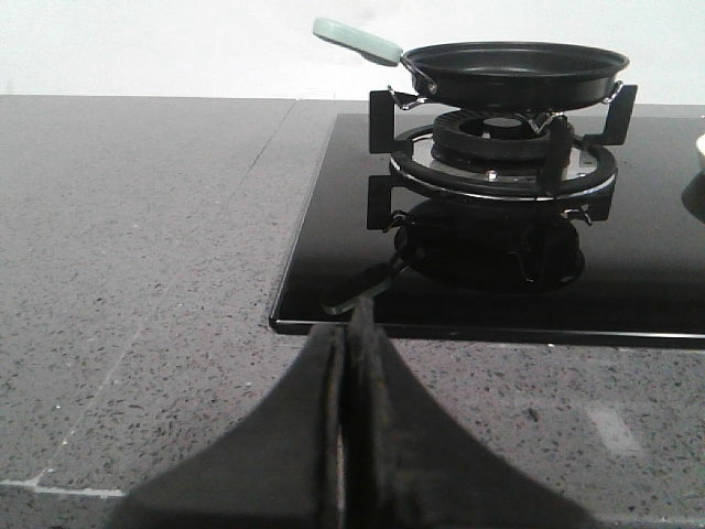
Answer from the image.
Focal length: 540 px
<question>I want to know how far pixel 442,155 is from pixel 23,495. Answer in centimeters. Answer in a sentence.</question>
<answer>Measured in 3D, the distance from pixel 442,155 to pixel 23,495 is 34.4 centimeters.</answer>
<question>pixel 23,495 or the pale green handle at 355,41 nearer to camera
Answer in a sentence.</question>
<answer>Between pixel 23,495 and the pale green handle at 355,41, the lens is nearest to pixel 23,495.</answer>
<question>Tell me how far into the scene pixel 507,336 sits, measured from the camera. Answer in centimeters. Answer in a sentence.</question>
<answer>Pixel 507,336 has a depth from the camera of 24.5 centimeters.</answer>
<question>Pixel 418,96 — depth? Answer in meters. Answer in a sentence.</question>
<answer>In camera coordinates, pixel 418,96 has a depth of 0.417 meters.</answer>
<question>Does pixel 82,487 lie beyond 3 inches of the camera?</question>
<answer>Yes</answer>
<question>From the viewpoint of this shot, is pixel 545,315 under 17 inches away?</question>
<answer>Yes</answer>
